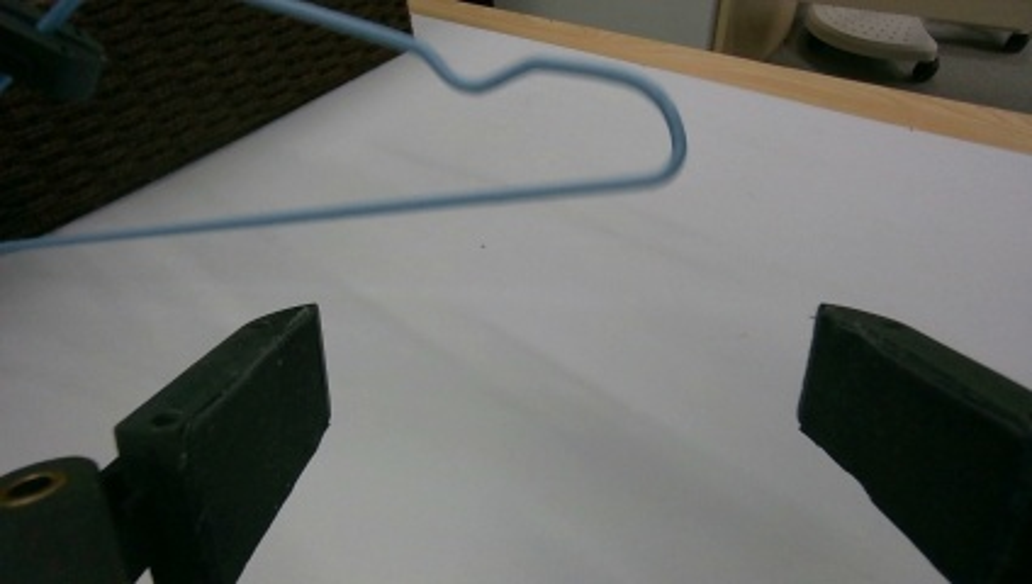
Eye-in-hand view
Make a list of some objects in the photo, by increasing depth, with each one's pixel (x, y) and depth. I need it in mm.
1. dark brown woven basket: [183, 79], 375 mm
2. white office chair base: [872, 35], 1435 mm

